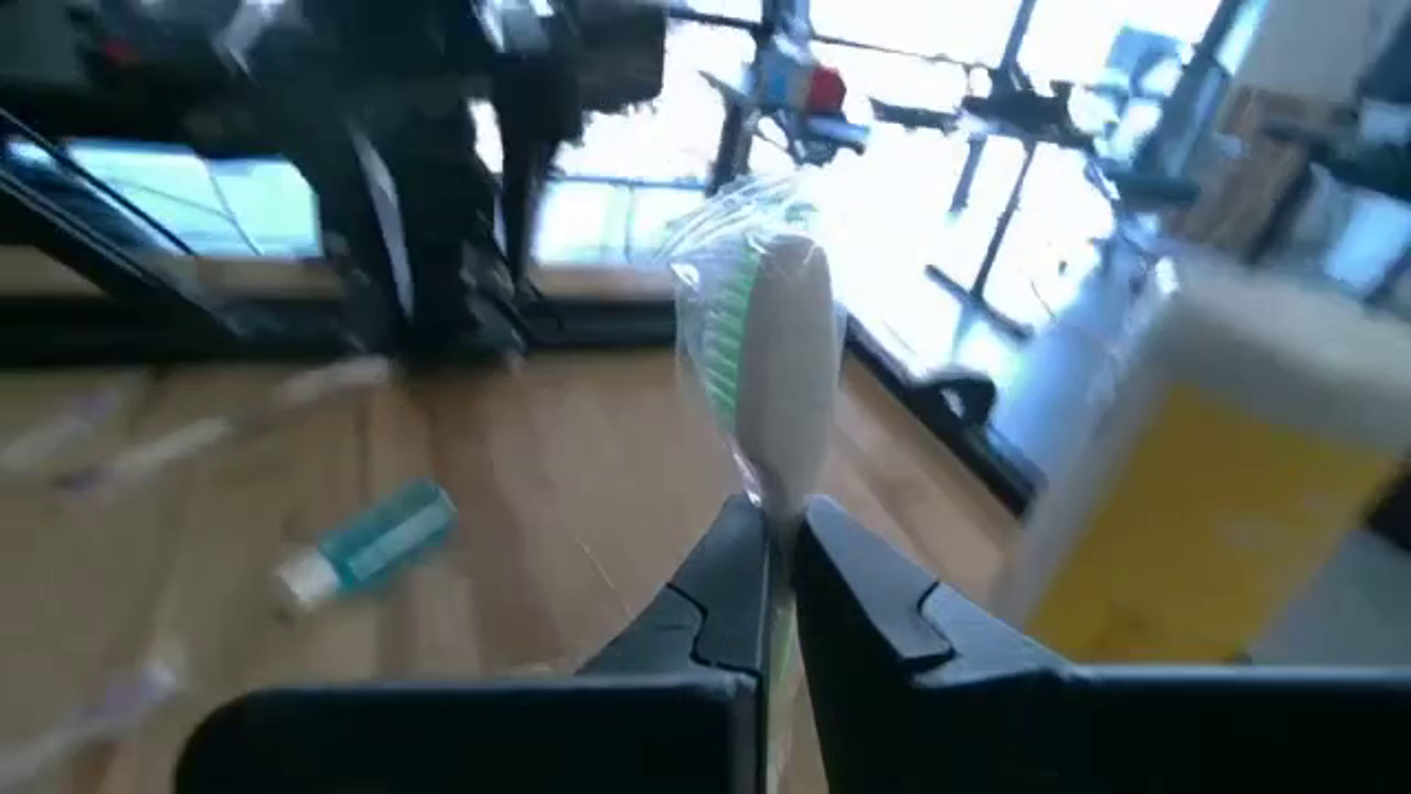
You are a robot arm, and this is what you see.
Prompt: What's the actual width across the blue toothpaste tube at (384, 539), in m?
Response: I'd estimate 0.033 metres.

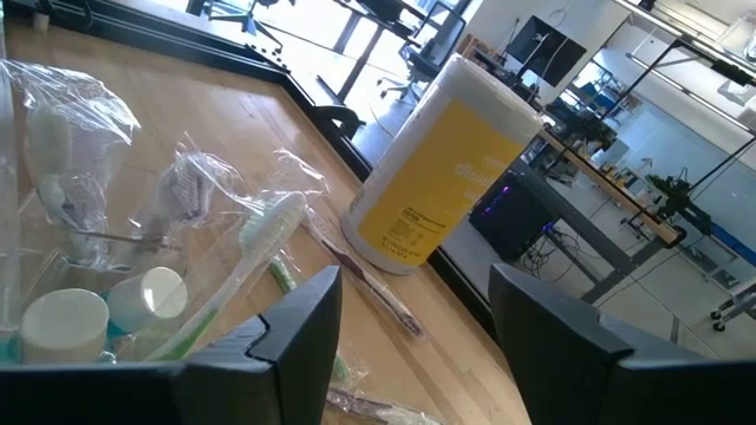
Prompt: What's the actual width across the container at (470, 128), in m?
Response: I'd estimate 0.101 metres.

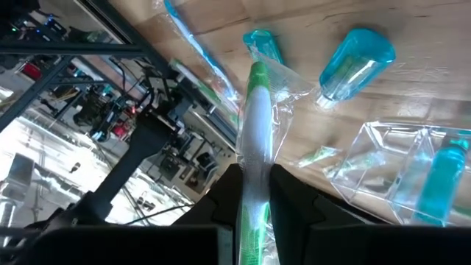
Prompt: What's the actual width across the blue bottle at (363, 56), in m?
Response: I'd estimate 0.035 metres.

